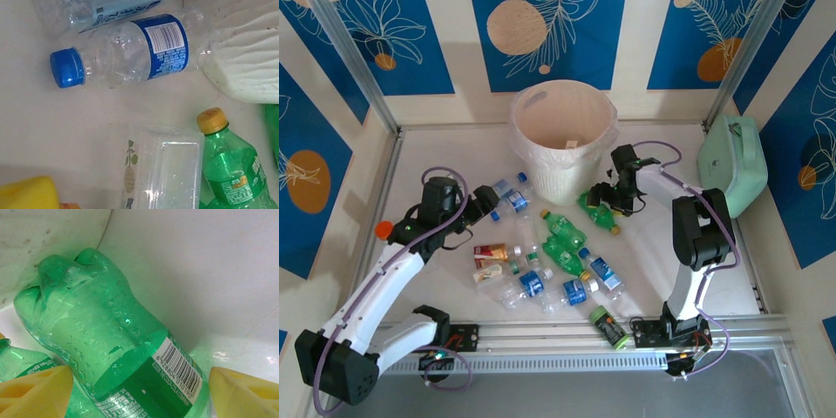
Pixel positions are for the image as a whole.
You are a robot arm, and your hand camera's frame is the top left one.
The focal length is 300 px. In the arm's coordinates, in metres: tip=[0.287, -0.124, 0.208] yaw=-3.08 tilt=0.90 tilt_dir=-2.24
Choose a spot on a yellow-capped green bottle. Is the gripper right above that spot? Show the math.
Yellow-capped green bottle: pixel (239, 179)
Where the gripper would land: (33, 155)
Offset right in the picture ~ 0.177 m
Offset up in the picture ~ -0.030 m
Picture right, in the arm's axes = (cos(yaw), sin(yaw)) = (cos(-3.08), sin(-3.08)) = (-0.998, -0.062)
Picture up, in the arm's axes = (-sin(yaw), cos(yaw)) = (0.062, -0.998)
Move = offset right * picture right + offset up * picture up = 0.177 * (-0.998, -0.062) + (-0.030) * (0.062, -0.998) = (-0.179, 0.019) m
New position = tip + move = (0.287, -0.124) + (-0.179, 0.019) = (0.108, -0.105) m
Length of the move = sqrt((-0.179)**2 + 0.019**2) = 0.180 m
Lined up (within 0.02 m)? 0.180 >= 0.02, so no
